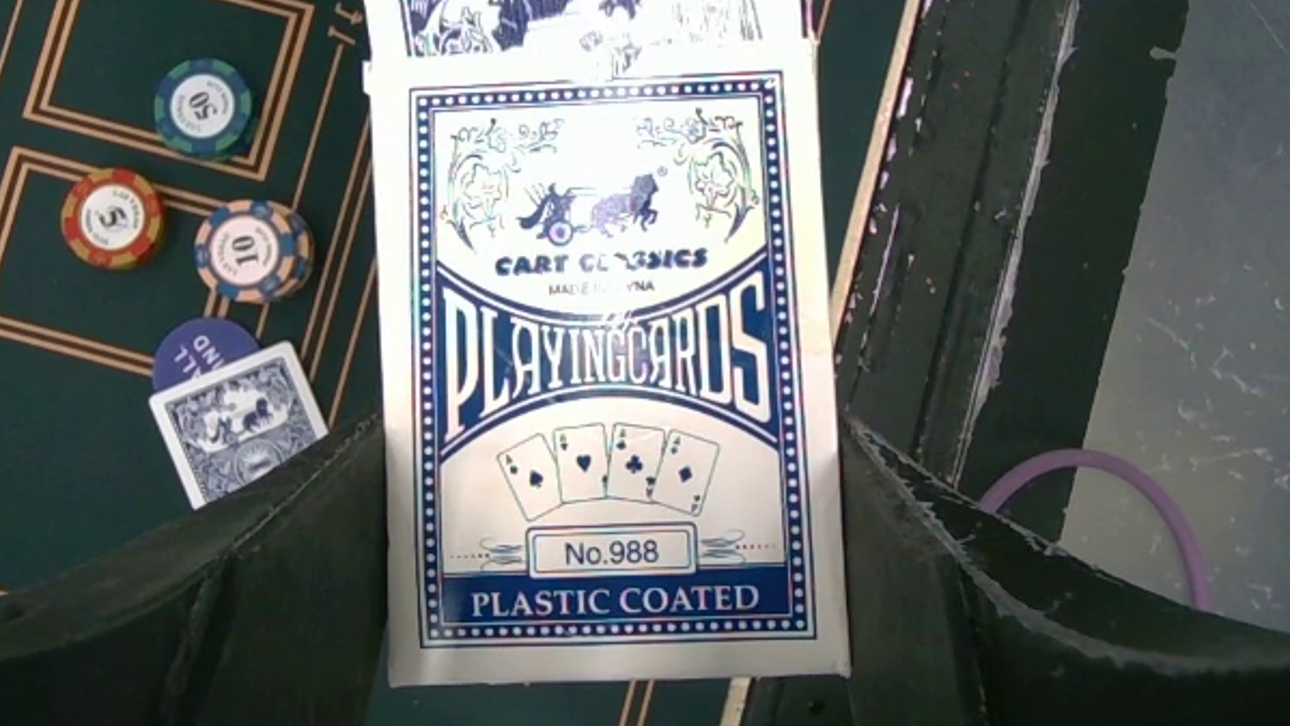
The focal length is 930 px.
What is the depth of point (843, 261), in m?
0.40
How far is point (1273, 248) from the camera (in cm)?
39.2
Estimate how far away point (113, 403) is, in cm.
38.6
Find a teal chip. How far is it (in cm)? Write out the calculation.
Position in the image: (201, 95)
Opposite edges: (153, 108), (253, 108)
Apparent size = 253 - 153 = 100 px
True size ≈ 4.1 cm
Depth = focal length · true size / apparent size = 930 · 4.1 / 100 = 38.1 cm
